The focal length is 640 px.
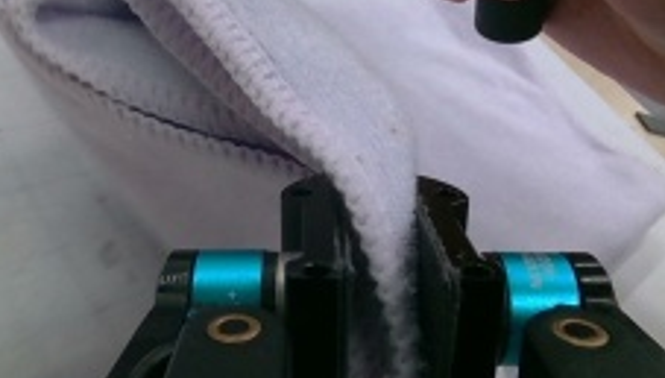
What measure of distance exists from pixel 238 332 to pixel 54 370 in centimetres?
11.3

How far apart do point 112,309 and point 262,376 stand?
0.13 m

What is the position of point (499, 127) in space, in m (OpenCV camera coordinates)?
(0.092, -0.034, 0.357)

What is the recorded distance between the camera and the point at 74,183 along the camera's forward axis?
0.20 metres

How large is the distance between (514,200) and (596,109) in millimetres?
166

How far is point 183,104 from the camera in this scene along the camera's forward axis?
112mm

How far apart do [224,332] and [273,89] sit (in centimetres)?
3.7

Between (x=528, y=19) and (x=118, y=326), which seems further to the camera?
(x=528, y=19)

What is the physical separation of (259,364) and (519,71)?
391 millimetres

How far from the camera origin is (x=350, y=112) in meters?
0.10

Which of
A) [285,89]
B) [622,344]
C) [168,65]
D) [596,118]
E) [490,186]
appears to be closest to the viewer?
[622,344]

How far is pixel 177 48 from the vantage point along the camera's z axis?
101 mm

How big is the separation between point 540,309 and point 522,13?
14.9 centimetres

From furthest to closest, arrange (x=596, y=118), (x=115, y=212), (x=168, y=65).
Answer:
(x=596, y=118) > (x=115, y=212) > (x=168, y=65)

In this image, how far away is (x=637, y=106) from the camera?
52.7 cm

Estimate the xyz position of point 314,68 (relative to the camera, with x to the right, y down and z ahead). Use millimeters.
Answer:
(-3, -18, 98)

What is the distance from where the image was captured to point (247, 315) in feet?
0.23

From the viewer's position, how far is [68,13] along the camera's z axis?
0.395ft

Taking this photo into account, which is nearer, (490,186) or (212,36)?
(212,36)

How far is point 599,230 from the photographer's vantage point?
0.33 meters

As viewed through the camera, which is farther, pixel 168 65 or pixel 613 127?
pixel 613 127

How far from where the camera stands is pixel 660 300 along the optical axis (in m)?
0.32

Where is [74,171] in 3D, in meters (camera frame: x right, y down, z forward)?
(-0.084, -0.006, 0.204)
